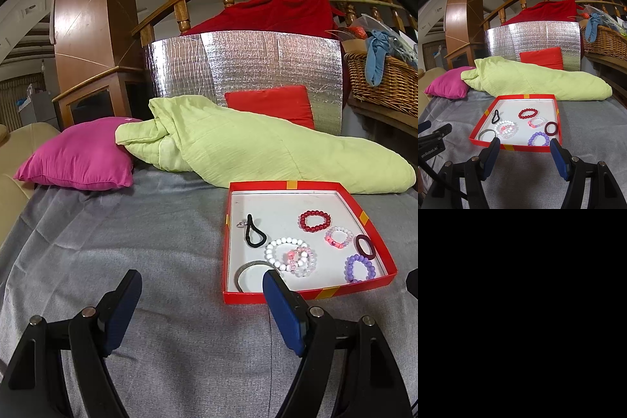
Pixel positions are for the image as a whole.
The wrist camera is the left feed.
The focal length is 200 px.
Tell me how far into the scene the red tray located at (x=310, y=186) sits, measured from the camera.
I'd estimate 404 millimetres.
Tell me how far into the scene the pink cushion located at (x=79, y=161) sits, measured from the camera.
I'd estimate 451 millimetres.
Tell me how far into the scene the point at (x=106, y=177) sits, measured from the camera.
I'd estimate 462 millimetres.
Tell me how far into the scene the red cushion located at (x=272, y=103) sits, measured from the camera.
I'd estimate 802 millimetres.
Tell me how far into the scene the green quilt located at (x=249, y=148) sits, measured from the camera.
I'd estimate 423 millimetres.
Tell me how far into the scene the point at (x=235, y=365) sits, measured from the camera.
I'd estimate 161 millimetres.
